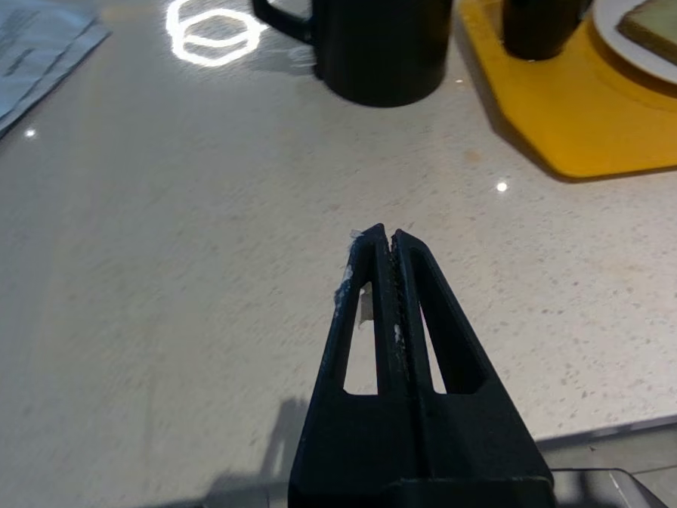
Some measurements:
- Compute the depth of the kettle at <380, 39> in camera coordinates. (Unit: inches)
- Roughly 16.8 inches from the viewpoint.
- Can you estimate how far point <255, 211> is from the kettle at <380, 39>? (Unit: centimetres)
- The distance is about 18.3 centimetres.
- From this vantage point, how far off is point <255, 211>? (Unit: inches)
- It's 16.5 inches away.
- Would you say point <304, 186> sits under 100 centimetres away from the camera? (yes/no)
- Yes.
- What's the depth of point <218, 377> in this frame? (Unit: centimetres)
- It's roughly 34.1 centimetres from the lens.
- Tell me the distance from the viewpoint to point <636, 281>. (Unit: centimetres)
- I'd say 37.3 centimetres.
